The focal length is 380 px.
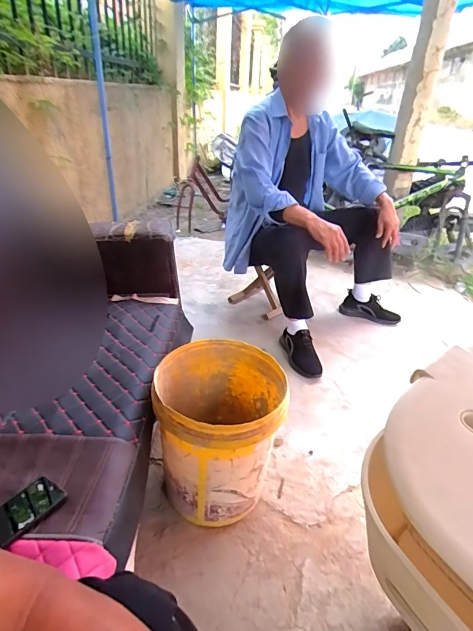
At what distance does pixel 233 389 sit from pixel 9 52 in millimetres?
2087

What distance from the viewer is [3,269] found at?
1.301 meters

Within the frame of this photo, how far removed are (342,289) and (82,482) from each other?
74.80 inches

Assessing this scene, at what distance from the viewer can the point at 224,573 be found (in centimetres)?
85.3

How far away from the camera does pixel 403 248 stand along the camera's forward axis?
91.33 inches

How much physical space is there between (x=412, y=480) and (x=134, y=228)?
3.698ft

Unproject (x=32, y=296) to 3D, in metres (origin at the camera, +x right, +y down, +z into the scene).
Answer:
(-0.730, -0.066, 1.360)

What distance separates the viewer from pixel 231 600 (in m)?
0.805

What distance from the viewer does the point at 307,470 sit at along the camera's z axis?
1.103 meters

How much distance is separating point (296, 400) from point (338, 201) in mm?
1555

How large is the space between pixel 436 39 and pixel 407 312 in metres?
1.431

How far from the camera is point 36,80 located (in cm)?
204.4

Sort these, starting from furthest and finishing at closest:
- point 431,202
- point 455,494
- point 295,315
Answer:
point 431,202, point 295,315, point 455,494

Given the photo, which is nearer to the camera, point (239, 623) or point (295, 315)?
point (239, 623)

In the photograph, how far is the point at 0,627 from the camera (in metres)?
0.271

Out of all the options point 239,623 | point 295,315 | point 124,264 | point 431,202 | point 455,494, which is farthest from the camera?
point 431,202

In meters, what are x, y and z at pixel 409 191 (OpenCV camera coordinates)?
(1.061, -0.765, 2.340)

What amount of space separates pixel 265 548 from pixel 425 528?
0.748 m

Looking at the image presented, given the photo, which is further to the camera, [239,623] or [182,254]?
[182,254]

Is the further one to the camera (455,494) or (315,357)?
(315,357)

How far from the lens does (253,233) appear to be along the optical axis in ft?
5.101

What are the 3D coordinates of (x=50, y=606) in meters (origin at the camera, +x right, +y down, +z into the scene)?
(-0.141, 0.220, 0.288)

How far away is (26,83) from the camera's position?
73.62 inches
